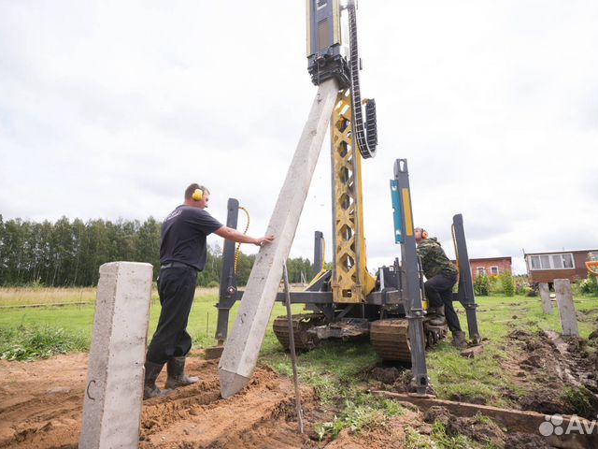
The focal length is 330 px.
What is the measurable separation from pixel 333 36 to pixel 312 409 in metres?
5.76

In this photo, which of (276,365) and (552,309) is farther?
(552,309)

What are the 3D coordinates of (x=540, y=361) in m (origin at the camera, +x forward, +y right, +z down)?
(5.01, 3.69, 2.09)

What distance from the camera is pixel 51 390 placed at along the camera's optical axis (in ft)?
13.0

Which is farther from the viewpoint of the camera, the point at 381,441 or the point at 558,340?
the point at 558,340

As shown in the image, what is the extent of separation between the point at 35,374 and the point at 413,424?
17.0 feet

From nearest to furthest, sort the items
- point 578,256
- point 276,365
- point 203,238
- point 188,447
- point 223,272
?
point 188,447 → point 203,238 → point 276,365 → point 223,272 → point 578,256

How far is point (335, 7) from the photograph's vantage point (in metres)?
5.99

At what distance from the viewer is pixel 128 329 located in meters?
1.99

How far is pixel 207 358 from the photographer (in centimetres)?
549

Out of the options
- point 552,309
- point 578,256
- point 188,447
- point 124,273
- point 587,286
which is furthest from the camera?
point 578,256

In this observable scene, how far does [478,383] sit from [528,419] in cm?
125

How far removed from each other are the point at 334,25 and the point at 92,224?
62.0 meters

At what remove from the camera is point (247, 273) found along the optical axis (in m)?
71.2

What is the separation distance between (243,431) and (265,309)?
997mm

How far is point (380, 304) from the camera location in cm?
525

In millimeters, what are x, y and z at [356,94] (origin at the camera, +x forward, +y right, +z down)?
(5874, 1028, -2307)

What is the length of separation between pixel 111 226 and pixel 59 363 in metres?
61.7

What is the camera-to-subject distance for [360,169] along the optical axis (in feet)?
19.7

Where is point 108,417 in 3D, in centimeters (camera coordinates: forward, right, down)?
(188, -108, 109)

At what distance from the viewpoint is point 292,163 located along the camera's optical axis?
166 inches

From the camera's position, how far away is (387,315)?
610cm

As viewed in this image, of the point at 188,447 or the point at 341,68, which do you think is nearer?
the point at 188,447
